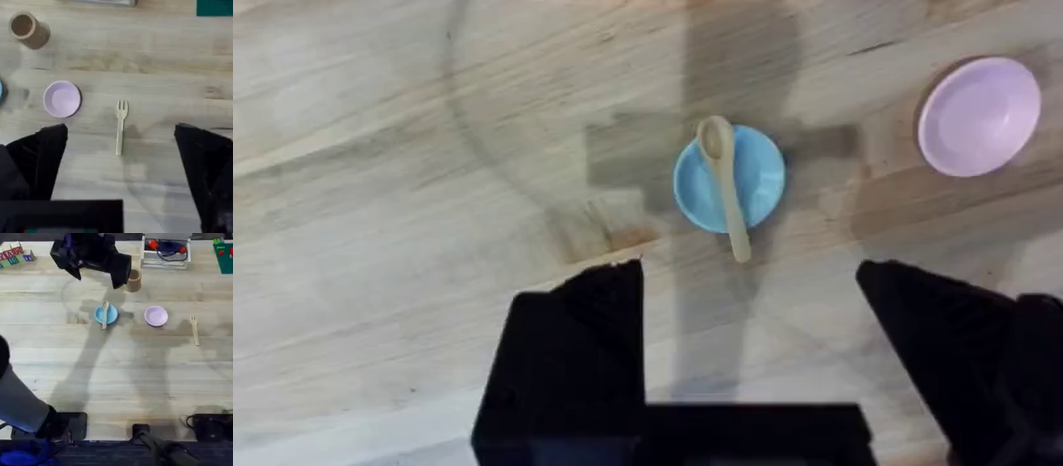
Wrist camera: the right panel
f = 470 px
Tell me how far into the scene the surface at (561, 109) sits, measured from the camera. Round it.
33 centimetres
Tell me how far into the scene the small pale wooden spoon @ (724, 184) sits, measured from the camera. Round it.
33 centimetres
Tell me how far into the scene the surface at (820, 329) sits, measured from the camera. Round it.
40 centimetres
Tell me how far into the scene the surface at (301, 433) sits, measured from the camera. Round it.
44 centimetres
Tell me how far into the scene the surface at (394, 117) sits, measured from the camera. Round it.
33 centimetres
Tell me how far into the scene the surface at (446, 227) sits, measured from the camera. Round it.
36 centimetres
